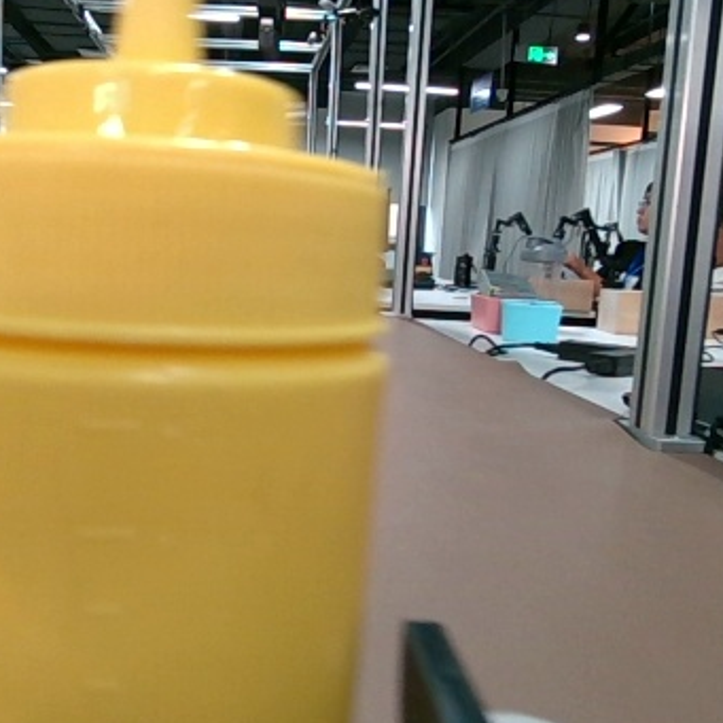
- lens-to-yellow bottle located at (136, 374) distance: 7.8 cm.
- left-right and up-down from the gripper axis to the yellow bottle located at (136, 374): 0.0 cm to the left / 6.7 cm up.
